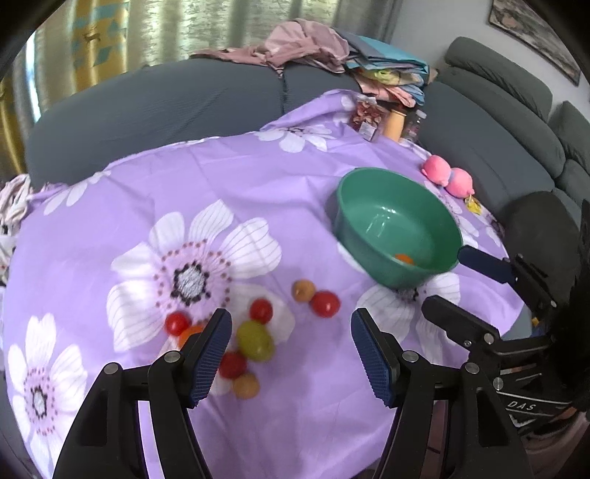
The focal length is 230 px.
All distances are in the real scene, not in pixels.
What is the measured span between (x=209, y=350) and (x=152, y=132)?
0.556 m

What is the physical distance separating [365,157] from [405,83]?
0.451 meters

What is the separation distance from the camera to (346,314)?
25.4cm

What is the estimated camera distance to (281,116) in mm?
563

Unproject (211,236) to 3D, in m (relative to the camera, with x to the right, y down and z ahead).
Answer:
(-0.101, -0.020, 0.265)

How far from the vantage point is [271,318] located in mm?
234

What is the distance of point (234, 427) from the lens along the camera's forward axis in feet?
0.528

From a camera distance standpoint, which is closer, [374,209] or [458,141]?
[374,209]

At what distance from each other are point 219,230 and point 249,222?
40 mm

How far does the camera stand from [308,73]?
50.9 cm

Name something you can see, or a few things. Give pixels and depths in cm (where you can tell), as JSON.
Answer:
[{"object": "orange fruit", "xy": [404, 258]}, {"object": "grey sofa", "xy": [184, 107], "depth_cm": 42.0}, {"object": "purple flowered tablecloth", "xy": [221, 177], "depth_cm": 37.8}, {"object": "green bowl", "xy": [372, 221], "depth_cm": 36.6}, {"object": "pink plush toy", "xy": [460, 183], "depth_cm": 50.9}]

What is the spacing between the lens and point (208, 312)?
236 millimetres

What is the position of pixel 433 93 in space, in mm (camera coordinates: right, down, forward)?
(562, -642, 616)

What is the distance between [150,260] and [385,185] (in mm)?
370

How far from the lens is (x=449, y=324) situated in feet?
0.334

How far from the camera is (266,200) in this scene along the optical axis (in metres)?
0.350

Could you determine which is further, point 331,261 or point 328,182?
point 328,182
